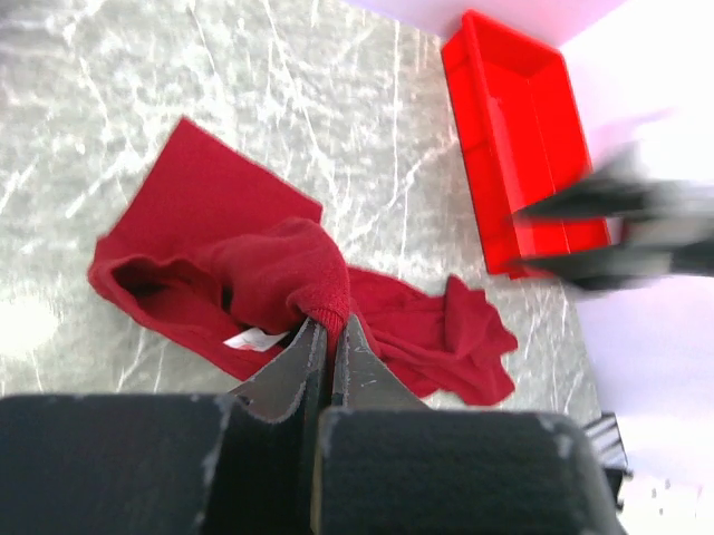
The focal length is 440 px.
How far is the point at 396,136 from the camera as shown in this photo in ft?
2.08

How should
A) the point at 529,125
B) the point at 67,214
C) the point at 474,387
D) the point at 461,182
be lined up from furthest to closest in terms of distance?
1. the point at 529,125
2. the point at 461,182
3. the point at 474,387
4. the point at 67,214

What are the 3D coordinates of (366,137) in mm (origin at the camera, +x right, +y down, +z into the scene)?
(15, -183, 601)

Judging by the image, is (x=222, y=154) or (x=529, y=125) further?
(x=529, y=125)

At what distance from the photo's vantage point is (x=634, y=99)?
754mm

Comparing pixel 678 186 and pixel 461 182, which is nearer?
pixel 678 186

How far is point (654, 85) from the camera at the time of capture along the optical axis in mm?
729

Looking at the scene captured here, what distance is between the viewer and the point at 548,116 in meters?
0.86

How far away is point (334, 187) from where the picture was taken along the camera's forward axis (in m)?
0.55

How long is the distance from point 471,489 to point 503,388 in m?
0.65

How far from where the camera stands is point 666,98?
2.347 feet

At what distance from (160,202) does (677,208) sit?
1.401 feet

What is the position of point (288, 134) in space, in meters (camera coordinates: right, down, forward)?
(-0.081, -0.165, 0.529)

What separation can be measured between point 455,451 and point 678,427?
91.7cm

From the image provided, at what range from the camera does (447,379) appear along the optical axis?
572mm

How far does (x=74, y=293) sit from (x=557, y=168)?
82.9 cm

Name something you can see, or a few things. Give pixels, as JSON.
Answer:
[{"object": "white label", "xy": [251, 337]}]

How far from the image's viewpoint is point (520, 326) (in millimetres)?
706
